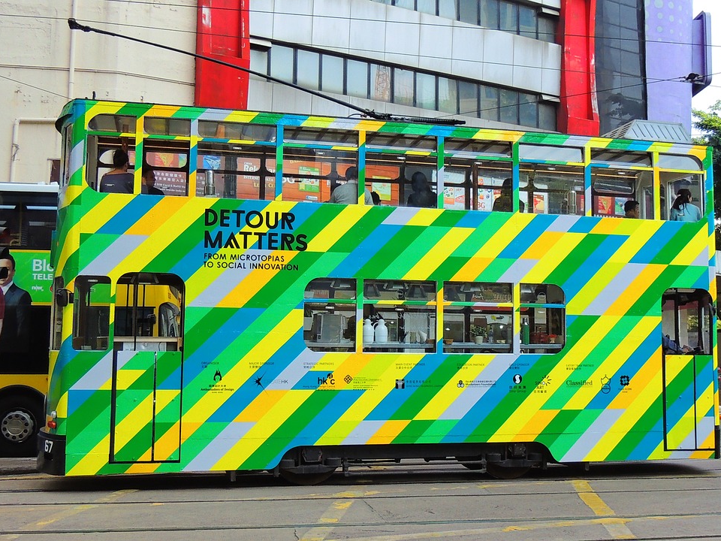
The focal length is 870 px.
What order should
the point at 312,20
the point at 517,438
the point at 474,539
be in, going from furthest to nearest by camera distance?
the point at 312,20 → the point at 517,438 → the point at 474,539

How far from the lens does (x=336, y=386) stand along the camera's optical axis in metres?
9.90

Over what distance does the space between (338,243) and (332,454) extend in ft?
7.98

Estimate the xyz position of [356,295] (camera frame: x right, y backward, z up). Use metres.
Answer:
(-0.05, -9.93, -0.29)

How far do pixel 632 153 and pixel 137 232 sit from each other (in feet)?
19.8

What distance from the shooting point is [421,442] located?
396 inches

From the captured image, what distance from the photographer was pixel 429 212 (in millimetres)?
10198

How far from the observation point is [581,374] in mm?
10444

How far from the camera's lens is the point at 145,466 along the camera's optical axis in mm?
9478

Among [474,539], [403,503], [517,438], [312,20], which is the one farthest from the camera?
[312,20]

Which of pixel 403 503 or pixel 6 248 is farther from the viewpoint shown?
pixel 6 248

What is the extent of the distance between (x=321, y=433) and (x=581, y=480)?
10.5 feet

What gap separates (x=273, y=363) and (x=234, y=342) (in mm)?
484

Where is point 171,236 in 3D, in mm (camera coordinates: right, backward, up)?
(-2071, -9701, 375)

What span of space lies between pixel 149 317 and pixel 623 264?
5687 millimetres

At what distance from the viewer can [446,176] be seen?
10.3 meters

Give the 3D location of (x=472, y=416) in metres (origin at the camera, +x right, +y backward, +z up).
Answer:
(1.31, -10.17, -1.71)

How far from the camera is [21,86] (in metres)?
22.4

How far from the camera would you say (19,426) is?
1397cm

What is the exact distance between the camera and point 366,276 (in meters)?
9.95

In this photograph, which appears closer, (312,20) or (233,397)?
(233,397)

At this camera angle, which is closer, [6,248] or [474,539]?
[474,539]

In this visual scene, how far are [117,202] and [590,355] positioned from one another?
5.78 meters
